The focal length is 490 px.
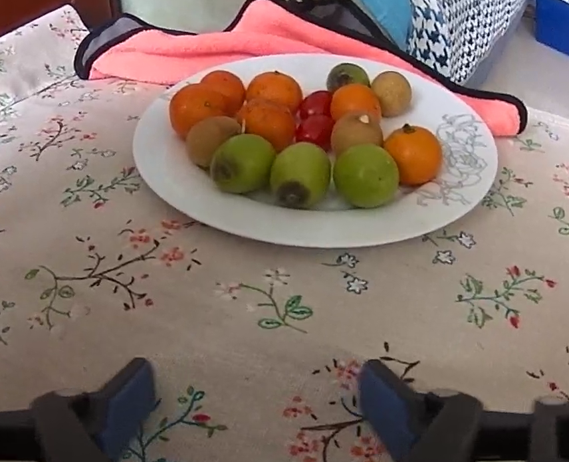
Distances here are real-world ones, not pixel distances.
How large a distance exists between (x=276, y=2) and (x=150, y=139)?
170 mm

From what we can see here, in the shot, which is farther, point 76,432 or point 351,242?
point 351,242

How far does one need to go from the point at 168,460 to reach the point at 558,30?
1.820 m

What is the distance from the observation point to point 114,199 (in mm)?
247

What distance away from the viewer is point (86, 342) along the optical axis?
176mm

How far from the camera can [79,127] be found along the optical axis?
306 millimetres

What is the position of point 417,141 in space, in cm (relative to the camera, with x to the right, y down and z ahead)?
(6.6, -4.4, 23.5)

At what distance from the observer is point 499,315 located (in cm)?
19.2

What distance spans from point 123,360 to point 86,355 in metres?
0.016

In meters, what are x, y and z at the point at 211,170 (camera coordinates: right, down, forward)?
(-0.035, -0.029, 0.235)

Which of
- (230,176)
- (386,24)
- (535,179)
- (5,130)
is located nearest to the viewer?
(230,176)

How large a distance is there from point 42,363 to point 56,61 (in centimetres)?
33.1

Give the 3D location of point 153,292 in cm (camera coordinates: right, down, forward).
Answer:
(-5.3, 2.5, 19.5)

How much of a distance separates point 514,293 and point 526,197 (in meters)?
0.081

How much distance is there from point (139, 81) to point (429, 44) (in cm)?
29.1

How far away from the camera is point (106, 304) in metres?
0.190

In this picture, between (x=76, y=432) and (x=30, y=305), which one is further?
(x=30, y=305)

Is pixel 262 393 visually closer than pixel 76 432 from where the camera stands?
No

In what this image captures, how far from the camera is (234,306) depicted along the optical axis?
191 mm

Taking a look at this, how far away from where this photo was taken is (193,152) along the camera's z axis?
24.8 centimetres

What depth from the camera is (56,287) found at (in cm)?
19.6

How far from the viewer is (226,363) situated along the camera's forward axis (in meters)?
0.170

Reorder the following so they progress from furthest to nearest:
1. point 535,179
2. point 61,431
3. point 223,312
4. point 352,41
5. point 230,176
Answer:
point 352,41 > point 535,179 > point 230,176 > point 223,312 > point 61,431
